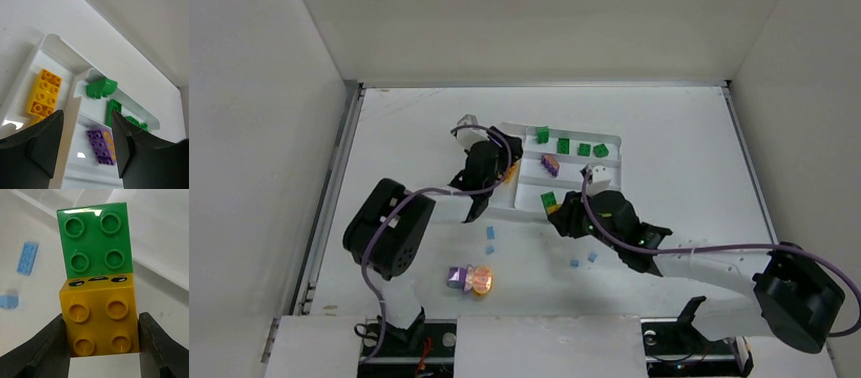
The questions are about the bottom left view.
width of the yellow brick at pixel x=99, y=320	3.1 centimetres.
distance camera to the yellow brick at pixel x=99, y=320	12.7 centimetres.
